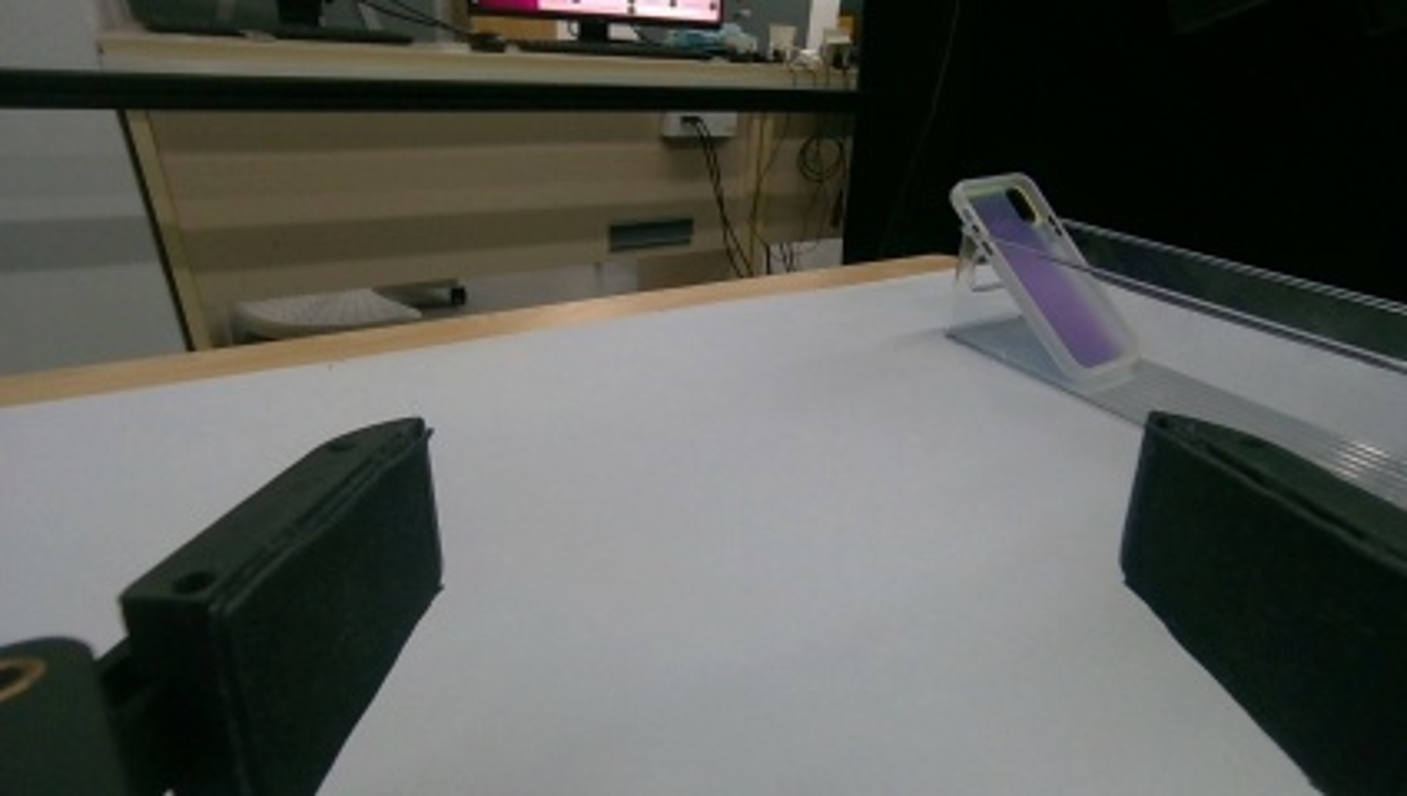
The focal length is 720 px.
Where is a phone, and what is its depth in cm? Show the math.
Location: (1013, 227)
Edges: (981, 180), (1111, 376)
Apparent size = sqrt((1111 - 981)**2 + (376 - 180)**2) = 235 px
Actual size ~ 15.3 cm
Depth = focal length * actual size / apparent size = 720 * 15.3 / 235 = 46.9 cm
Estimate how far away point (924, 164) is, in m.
1.35
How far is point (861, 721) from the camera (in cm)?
20.3
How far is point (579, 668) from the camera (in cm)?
21.5
